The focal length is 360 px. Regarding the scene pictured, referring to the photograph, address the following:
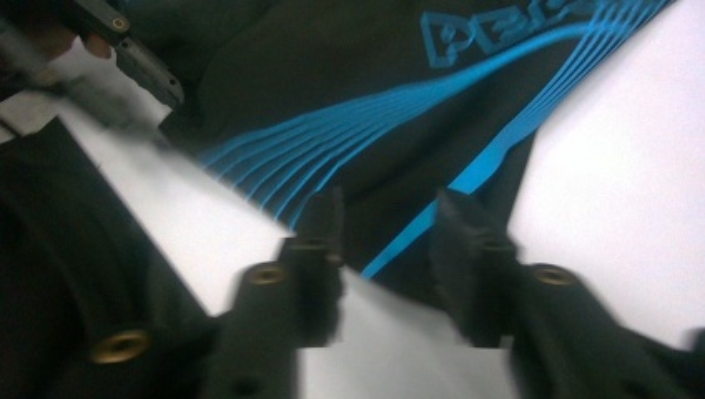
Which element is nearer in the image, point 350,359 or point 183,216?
point 350,359

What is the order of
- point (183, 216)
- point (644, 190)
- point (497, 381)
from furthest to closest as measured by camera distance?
1. point (183, 216)
2. point (644, 190)
3. point (497, 381)

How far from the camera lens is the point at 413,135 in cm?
18.9

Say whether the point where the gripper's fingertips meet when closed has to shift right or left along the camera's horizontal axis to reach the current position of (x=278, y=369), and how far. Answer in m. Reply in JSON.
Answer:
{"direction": "left", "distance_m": 0.019}

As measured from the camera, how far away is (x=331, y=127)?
0.661 ft

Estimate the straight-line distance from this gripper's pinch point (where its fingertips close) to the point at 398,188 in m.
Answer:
0.070

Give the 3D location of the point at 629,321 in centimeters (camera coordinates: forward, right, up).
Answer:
(13.8, 10.7, -4.7)

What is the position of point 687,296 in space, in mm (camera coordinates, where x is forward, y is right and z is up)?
(140, 131, -38)

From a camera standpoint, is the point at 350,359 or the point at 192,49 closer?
the point at 350,359

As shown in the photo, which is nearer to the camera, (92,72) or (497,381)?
(497,381)

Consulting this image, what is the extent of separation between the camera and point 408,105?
7.86 inches

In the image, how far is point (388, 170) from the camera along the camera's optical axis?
0.184 m

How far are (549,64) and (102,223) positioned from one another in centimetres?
27.0

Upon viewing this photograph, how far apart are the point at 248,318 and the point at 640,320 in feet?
0.503

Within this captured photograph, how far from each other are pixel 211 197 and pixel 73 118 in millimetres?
142

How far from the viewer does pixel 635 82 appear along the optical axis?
7.93 inches

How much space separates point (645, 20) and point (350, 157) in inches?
7.84

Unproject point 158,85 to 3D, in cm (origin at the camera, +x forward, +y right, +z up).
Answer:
(19.7, -10.6, 6.2)

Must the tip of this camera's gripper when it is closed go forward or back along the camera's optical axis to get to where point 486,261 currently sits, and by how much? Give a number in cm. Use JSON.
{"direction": "back", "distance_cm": 4.0}

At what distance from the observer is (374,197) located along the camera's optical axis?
180 mm

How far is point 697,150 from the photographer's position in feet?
0.569

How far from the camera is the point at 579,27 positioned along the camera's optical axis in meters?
0.203

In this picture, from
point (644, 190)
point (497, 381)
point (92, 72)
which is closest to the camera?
point (497, 381)

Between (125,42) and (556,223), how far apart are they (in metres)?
0.234

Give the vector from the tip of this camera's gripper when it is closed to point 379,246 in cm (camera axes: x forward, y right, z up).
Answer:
(5.5, 0.4, -1.6)

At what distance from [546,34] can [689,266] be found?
0.137 meters

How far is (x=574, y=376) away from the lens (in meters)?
0.047
